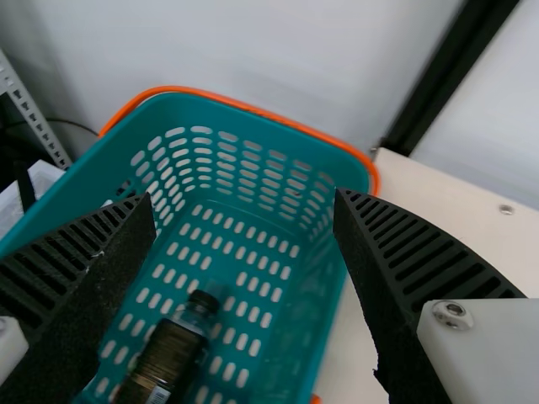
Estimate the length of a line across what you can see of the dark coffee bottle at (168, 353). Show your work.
True size ≈ 6.2 cm
Edges: (148, 341), (196, 370)
Apparent size = sqrt((196 - 148)^2 + (370 - 341)^2) = 56 px
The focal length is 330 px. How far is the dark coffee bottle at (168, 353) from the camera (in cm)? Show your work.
Depth = focal length * true size / apparent size = 330 * 6.2 / 56 = 36.5 cm
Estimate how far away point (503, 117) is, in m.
0.40
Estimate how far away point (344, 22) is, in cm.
38.3
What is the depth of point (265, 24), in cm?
42.4
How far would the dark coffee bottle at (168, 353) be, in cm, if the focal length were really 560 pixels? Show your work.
Depth = focal length * true size / apparent size = 560 * 6.2 / 56 = 62.0 cm
